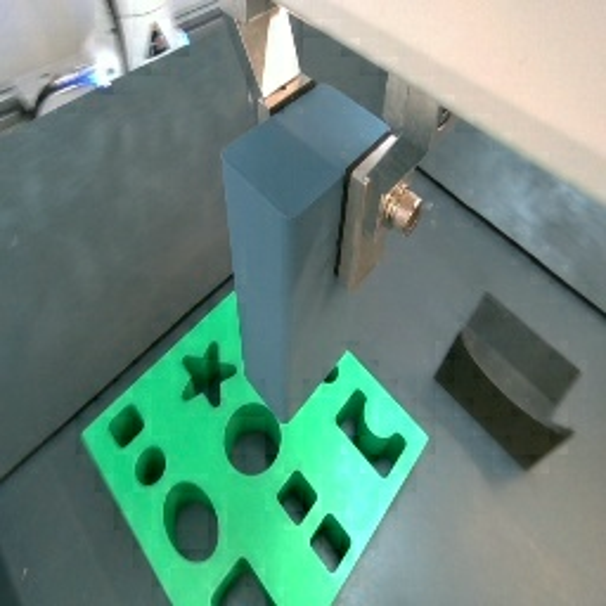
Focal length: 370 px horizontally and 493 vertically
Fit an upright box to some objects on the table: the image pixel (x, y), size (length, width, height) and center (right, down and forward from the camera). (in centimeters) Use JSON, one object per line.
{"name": "black curved block", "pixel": [505, 375], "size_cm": [11.5, 10.8, 6.2], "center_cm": [23.0, 5.5, 41.2]}

